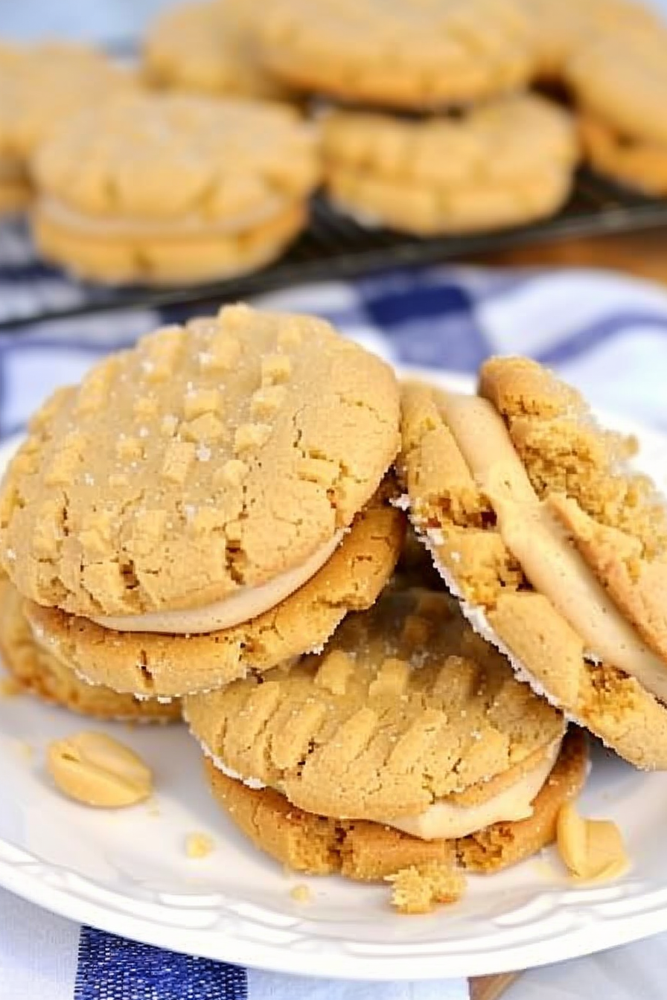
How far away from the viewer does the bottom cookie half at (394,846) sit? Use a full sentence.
The camera is separated from the bottom cookie half at (394,846) by 12.4 inches.
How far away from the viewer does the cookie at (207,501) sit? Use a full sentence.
The camera is separated from the cookie at (207,501) by 12.5 inches.
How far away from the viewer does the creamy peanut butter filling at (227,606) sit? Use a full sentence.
The camera is separated from the creamy peanut butter filling at (227,606) by 12.4 inches.
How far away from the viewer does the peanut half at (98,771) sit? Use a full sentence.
The camera is separated from the peanut half at (98,771) by 13.1 inches.
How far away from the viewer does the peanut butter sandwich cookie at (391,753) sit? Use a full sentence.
The camera is separated from the peanut butter sandwich cookie at (391,753) by 12.2 inches.
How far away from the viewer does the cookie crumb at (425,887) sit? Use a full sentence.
The camera is separated from the cookie crumb at (425,887) by 12.2 inches.
